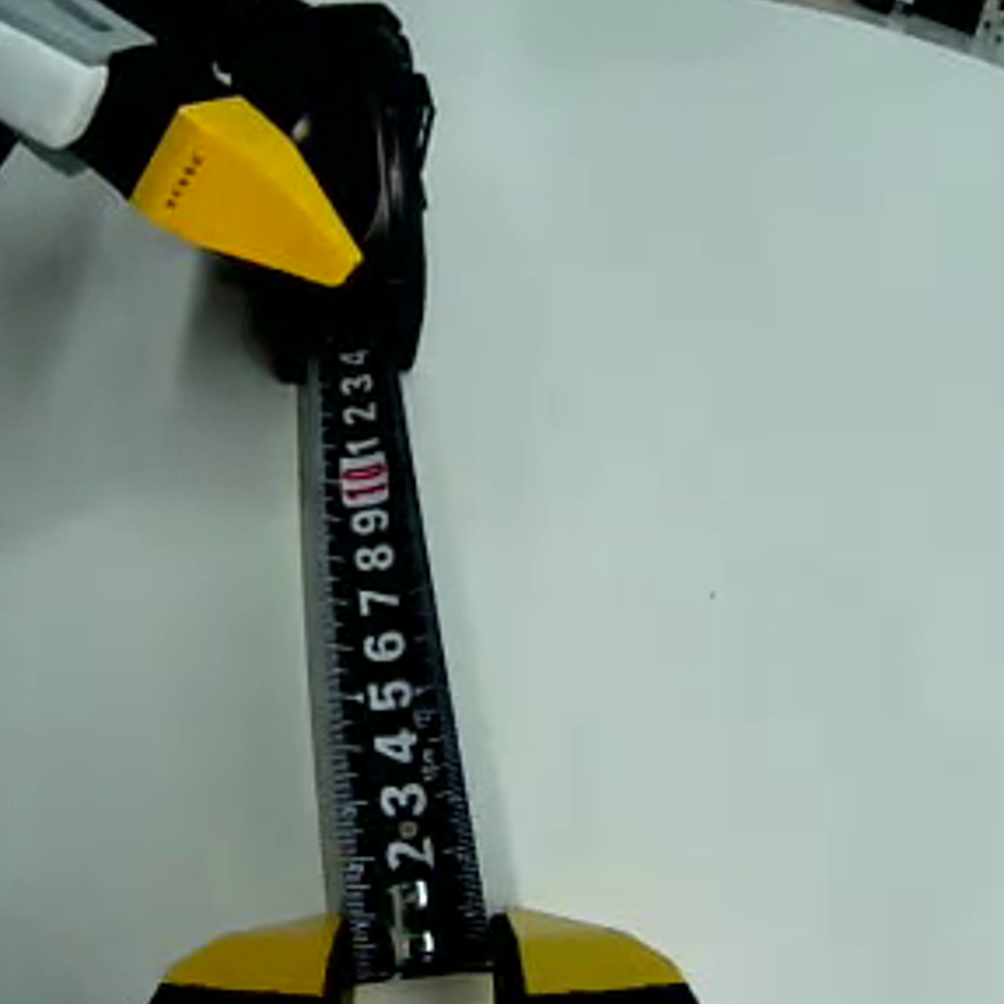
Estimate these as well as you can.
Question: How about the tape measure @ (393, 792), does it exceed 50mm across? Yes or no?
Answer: No

